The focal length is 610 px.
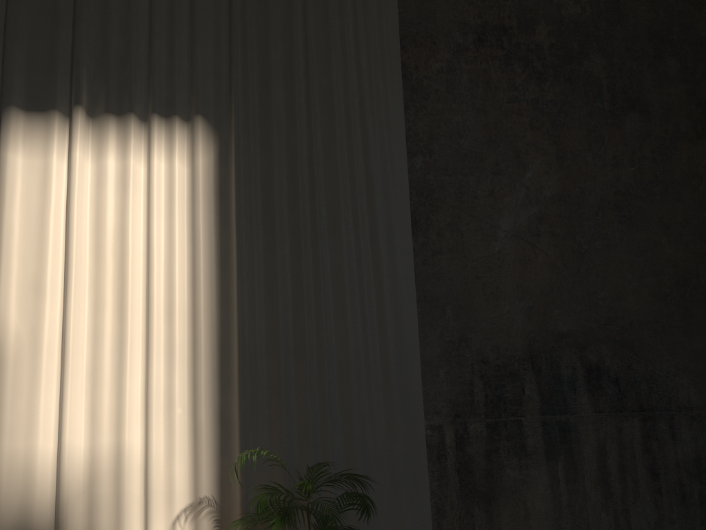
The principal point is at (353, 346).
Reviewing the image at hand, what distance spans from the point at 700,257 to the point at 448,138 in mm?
2867

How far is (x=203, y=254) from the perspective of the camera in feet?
17.2

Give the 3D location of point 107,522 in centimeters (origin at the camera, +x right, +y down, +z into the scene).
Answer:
(-195, 139, 480)

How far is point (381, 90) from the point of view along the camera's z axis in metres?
5.86

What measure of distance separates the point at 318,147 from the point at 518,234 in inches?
83.5

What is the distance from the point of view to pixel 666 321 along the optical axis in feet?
19.8

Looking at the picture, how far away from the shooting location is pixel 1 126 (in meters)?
5.19

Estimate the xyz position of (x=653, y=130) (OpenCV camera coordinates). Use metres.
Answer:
(3.18, -2.29, 6.41)

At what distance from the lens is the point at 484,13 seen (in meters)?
6.35

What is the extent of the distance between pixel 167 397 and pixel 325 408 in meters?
1.31

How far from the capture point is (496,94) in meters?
6.20

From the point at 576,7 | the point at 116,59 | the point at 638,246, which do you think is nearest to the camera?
the point at 116,59

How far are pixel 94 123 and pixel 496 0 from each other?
429 centimetres

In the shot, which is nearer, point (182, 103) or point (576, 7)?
point (182, 103)

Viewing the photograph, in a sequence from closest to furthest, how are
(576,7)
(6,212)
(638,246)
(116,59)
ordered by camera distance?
(6,212) < (116,59) < (638,246) < (576,7)

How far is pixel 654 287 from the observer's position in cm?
608

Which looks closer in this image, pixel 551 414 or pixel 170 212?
pixel 170 212

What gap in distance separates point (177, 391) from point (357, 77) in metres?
3.42

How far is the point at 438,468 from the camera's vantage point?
5438 mm

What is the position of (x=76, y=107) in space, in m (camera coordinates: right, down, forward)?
(-2.41, -2.09, 5.28)

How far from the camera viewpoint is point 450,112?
239 inches

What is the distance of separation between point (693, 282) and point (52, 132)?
246 inches

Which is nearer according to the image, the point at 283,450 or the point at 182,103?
the point at 283,450
